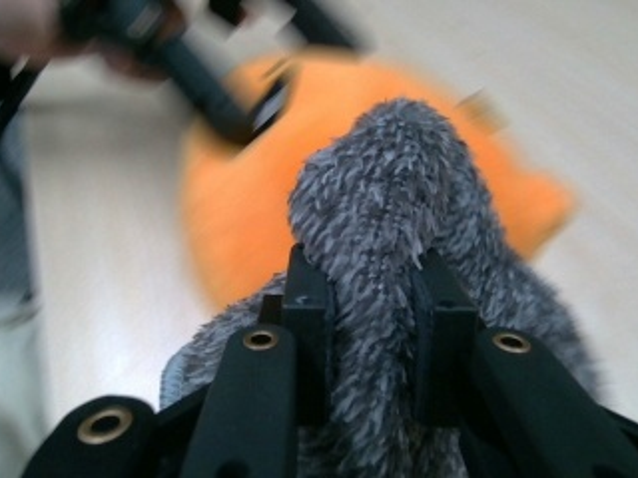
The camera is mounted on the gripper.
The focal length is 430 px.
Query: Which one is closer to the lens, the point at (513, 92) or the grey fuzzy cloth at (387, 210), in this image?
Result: The grey fuzzy cloth at (387, 210)
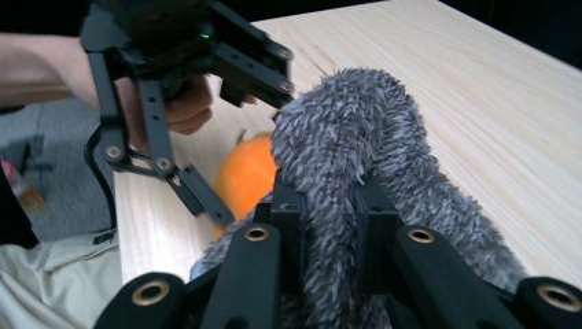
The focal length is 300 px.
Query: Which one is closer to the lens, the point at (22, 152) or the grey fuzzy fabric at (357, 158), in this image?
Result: The grey fuzzy fabric at (357, 158)
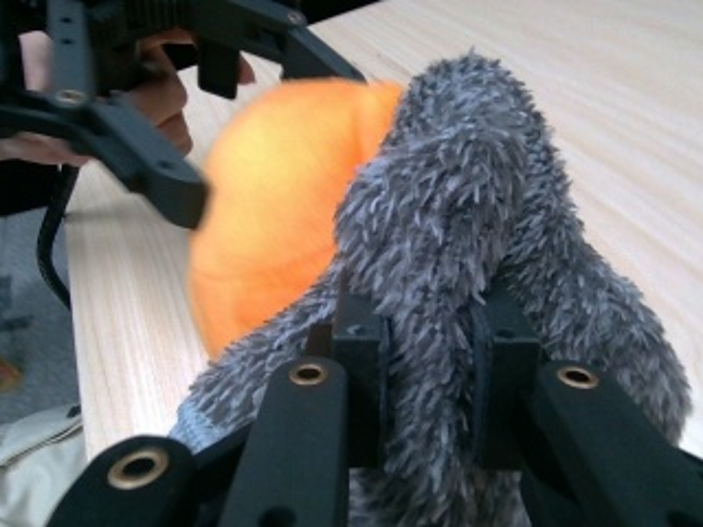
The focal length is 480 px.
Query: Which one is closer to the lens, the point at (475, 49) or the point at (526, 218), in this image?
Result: The point at (526, 218)
